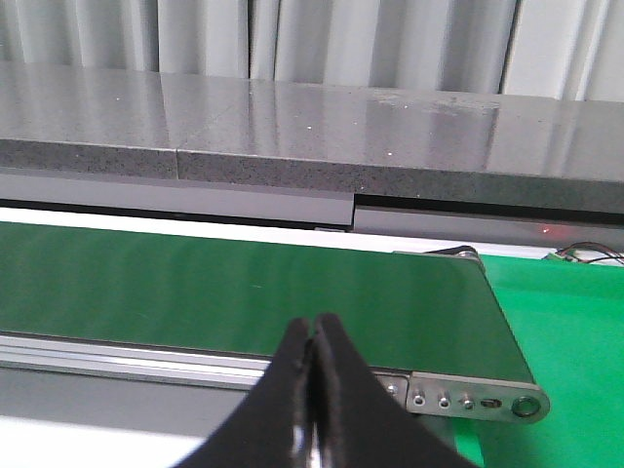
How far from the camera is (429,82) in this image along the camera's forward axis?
116.8 centimetres

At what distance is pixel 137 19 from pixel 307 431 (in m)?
1.249

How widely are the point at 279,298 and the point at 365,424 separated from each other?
0.937ft

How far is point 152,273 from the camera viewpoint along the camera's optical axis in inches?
14.83

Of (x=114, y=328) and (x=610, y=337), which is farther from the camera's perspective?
(x=610, y=337)

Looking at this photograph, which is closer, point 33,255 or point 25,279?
point 25,279

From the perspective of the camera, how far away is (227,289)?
36.2 centimetres

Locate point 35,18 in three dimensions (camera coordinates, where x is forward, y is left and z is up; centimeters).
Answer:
(117.2, 66.2, 49.6)

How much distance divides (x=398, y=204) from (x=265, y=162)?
0.177m

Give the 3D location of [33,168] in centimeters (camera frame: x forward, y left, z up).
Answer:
(61.5, 34.9, 6.9)

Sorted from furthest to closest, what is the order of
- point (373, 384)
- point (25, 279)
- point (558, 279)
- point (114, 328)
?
point (558, 279)
point (25, 279)
point (114, 328)
point (373, 384)

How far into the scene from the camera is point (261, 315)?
33.3cm

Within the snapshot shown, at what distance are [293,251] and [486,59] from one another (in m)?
0.931

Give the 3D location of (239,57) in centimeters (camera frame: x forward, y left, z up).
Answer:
(115.4, 16.6, 39.6)

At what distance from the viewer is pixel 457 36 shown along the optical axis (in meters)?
1.139

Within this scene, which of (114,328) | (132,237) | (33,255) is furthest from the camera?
(132,237)

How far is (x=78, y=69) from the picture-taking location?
3.733 ft

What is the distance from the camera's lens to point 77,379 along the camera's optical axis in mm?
365

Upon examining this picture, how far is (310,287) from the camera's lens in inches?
14.56

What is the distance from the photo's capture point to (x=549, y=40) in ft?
3.541

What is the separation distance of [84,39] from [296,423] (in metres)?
1.315

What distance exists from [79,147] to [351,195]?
34.2 cm

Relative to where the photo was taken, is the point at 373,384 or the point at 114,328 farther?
the point at 114,328
